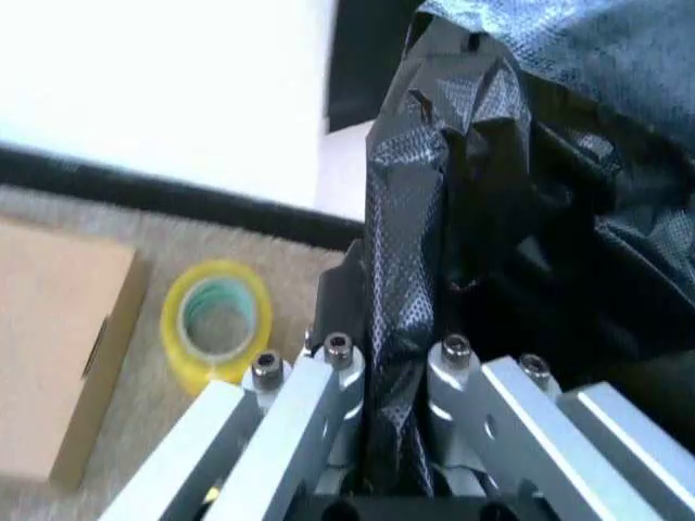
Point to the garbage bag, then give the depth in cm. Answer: (434, 218), 10.0 centimeters
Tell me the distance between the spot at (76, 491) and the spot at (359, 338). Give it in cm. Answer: 37.3 centimeters
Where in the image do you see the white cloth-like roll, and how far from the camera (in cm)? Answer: white cloth-like roll not found
